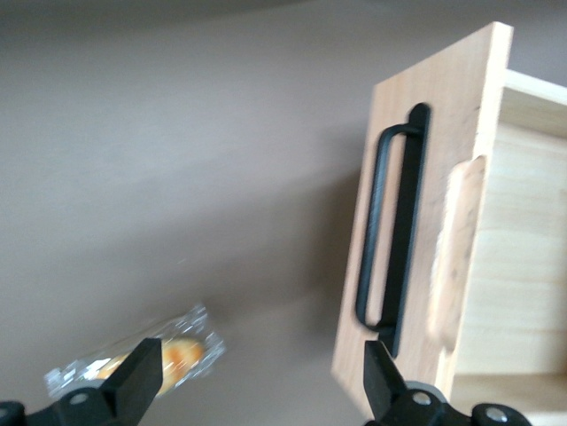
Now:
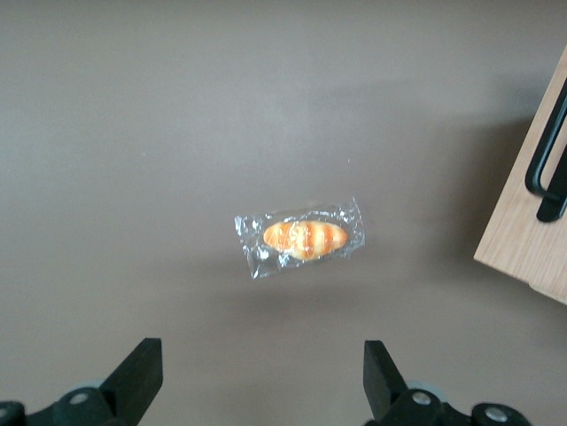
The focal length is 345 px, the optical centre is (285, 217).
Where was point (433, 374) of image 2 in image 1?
out of view
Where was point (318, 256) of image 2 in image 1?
[174, 383]
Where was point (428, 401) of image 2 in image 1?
on the gripper
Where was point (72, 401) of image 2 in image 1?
on the gripper
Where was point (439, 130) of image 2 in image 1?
[274, 202]
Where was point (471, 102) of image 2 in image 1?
[299, 166]
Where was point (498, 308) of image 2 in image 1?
hidden
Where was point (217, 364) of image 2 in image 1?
out of view
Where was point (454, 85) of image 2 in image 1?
[276, 152]
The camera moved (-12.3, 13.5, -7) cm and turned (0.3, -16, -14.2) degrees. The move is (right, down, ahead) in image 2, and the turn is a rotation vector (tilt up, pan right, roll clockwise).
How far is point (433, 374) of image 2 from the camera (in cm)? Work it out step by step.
Match in image 1: out of view, so can't triangulate
Estimated depth ~ 59.8 cm
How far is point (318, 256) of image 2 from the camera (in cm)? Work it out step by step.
Match in image 1: (174, 383)
Lens distortion: small
With the camera's turn undone = (174, 383) rotated by (-0.3, 16, 14.2) degrees = (238, 356)
Shift in y = 356 - 256 = 100 px
Pixels from centre = 356 - 217 = 139 px
Depth = (focal length * move down - pixels from centre * move ahead) / shift = (345 * 13.5 - 139 * (-7)) / 100 = (4657.5 - (-973)) / 100 = 5630.5 / 100 = 56.3 cm
